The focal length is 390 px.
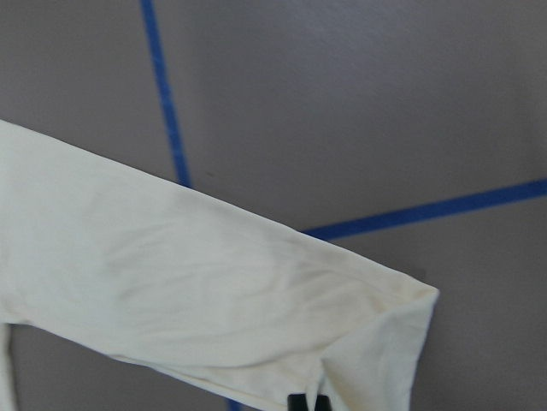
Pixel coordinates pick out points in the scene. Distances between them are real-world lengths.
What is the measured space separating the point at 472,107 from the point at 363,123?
0.202 feet

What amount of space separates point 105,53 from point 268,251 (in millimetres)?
175

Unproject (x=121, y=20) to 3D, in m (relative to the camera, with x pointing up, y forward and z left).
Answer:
(0.124, 0.265, 0.102)

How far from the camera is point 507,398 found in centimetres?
23.0

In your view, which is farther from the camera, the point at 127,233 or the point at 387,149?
the point at 127,233

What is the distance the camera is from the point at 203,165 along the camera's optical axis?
0.849 ft

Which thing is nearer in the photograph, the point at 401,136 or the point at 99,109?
the point at 401,136

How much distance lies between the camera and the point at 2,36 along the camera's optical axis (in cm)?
28.2

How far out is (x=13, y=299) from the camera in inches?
11.33

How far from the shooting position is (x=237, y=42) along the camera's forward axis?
9.90 inches

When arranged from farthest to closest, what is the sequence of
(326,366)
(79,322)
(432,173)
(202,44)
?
(79,322)
(202,44)
(432,173)
(326,366)

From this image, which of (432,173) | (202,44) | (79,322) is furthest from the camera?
(79,322)

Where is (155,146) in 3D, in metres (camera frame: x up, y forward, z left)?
(0.038, 0.265, 0.079)

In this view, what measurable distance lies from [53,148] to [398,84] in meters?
0.24

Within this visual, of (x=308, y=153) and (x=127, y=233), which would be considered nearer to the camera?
(x=308, y=153)

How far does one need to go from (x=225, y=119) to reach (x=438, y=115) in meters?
0.13

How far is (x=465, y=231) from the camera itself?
231 millimetres

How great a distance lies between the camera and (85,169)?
10.84 inches

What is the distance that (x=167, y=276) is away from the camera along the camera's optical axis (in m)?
0.26

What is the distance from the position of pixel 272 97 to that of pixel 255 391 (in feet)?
0.62

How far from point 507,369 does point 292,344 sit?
0.414 feet

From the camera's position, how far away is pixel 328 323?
0.24 metres

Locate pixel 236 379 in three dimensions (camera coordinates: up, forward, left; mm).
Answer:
(-114, 257, 24)
